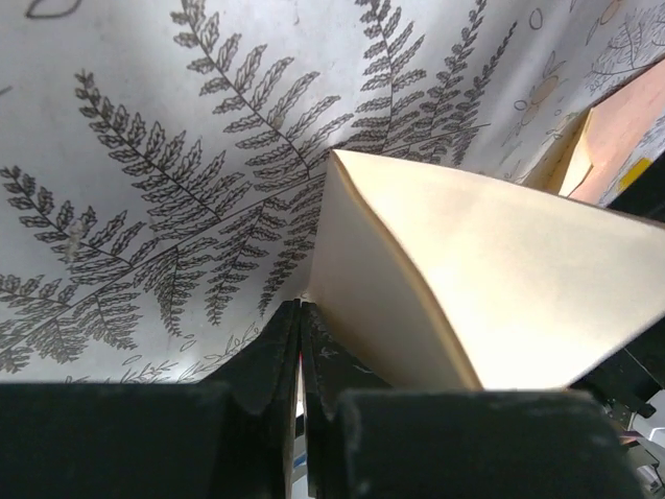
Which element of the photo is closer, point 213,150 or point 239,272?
point 213,150

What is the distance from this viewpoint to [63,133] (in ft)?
0.212

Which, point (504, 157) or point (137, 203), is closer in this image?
point (137, 203)

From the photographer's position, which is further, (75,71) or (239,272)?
(239,272)

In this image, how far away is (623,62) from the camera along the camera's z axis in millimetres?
196

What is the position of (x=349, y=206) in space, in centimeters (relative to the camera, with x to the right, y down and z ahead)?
(0.4, -1.1, 11.3)

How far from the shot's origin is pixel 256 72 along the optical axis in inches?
3.15

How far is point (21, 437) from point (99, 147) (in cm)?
5.2

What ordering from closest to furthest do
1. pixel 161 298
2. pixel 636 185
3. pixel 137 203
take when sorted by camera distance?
pixel 137 203
pixel 161 298
pixel 636 185

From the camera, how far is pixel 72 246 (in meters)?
0.079

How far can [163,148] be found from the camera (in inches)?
3.07

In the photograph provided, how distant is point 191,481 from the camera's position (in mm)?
30

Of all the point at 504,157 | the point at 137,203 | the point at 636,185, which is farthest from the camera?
the point at 504,157

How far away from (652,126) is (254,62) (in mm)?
335

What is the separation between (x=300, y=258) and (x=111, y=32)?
84mm

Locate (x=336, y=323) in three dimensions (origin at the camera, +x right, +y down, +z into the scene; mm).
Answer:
(1, 22, 132)

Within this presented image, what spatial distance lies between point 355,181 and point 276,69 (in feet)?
0.117

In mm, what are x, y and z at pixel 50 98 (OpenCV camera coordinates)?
(-39, -21, 60)

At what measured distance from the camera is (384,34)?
0.308 feet

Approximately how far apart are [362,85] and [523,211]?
4.9 centimetres

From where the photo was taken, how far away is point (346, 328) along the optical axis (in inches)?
5.00

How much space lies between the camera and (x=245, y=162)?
0.093 metres

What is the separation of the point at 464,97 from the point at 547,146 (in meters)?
0.097
